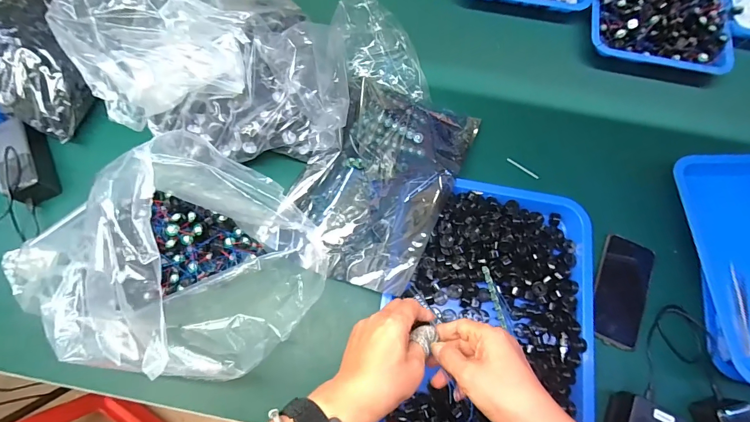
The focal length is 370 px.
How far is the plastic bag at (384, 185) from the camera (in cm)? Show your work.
Opposite edges: (413, 99), (332, 276)
Actual span: about 29.6 cm
Apparent span = sqrt((413 - 332)^2 + (276 - 99)^2) = 195 px
Depth = focal length * actual span / apparent span = 370 * 29.6 / 195 = 56.2 cm
